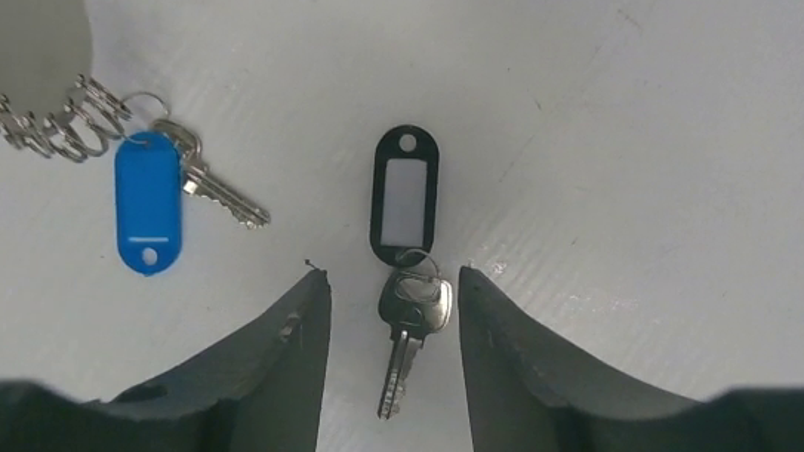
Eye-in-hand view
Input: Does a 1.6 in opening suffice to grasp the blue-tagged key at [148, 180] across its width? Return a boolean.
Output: true
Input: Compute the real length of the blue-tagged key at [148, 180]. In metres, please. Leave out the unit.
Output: 0.048
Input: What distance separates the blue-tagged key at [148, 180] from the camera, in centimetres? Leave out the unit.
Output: 19.5
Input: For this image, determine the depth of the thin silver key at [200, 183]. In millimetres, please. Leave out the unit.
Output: 198
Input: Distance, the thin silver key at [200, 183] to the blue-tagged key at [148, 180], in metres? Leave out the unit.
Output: 0.017
